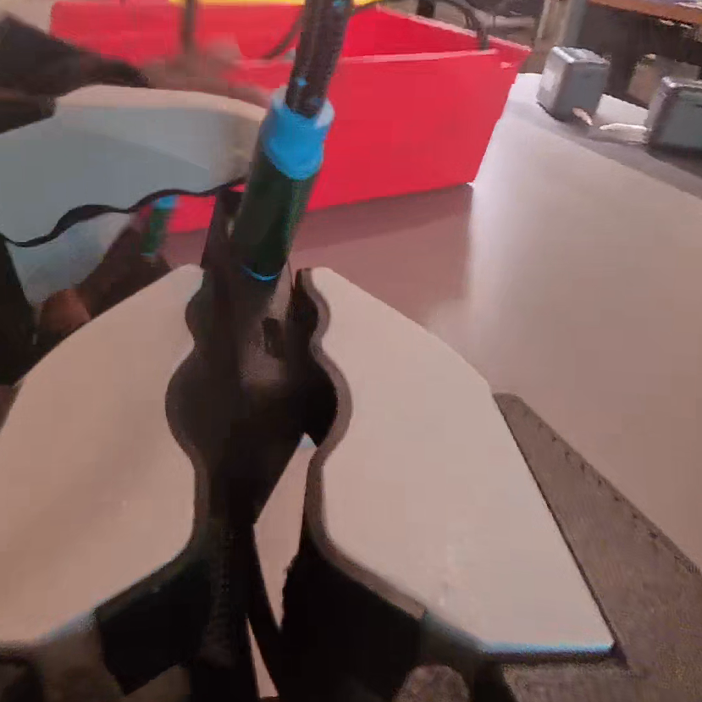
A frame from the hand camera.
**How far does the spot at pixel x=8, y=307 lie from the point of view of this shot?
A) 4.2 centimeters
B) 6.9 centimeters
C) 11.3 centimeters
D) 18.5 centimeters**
D)

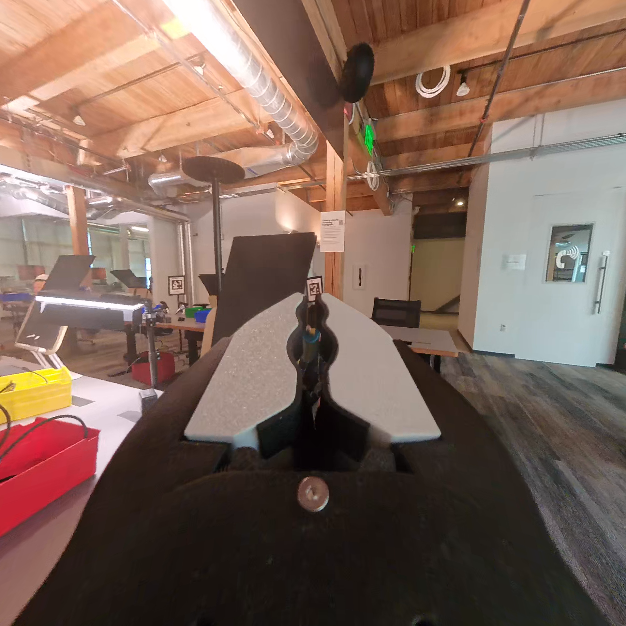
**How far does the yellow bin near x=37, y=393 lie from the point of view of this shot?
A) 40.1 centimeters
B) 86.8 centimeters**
B)

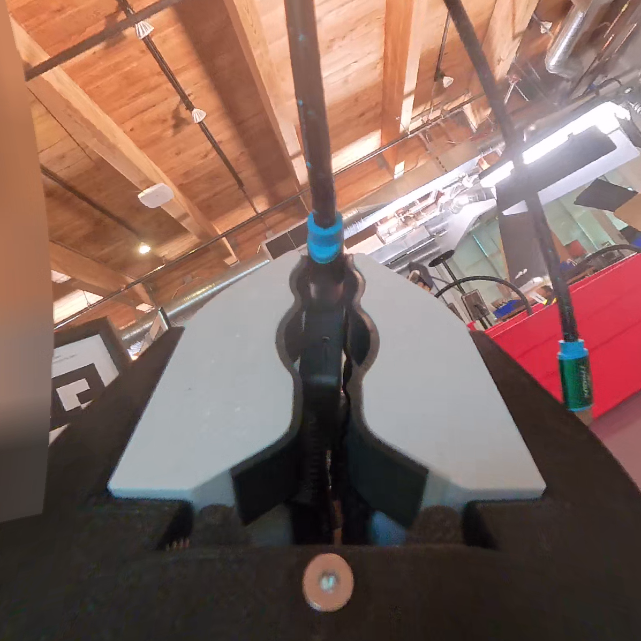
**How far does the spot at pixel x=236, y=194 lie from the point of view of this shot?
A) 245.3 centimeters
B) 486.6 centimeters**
B)

